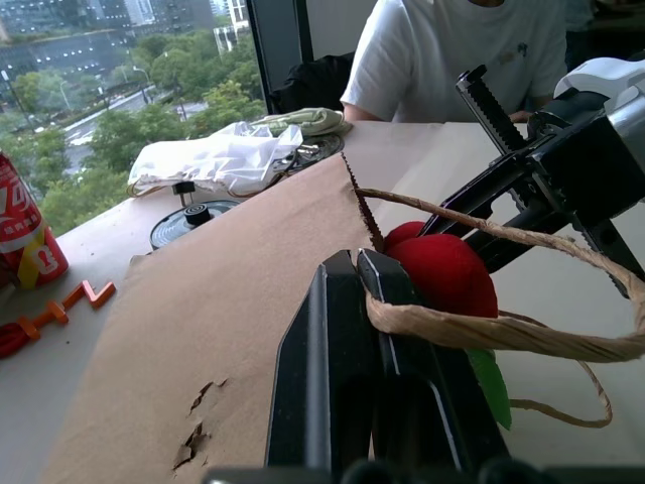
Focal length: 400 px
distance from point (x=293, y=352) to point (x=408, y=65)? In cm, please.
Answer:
about 85.6 cm
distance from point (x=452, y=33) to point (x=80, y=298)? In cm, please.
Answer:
about 79.8 cm
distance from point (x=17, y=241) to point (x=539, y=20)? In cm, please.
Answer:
about 98.5 cm
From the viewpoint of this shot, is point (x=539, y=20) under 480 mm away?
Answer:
nope
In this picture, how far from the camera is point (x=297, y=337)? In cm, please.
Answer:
about 6.3 cm
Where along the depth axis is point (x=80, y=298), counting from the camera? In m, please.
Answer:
about 0.403 m
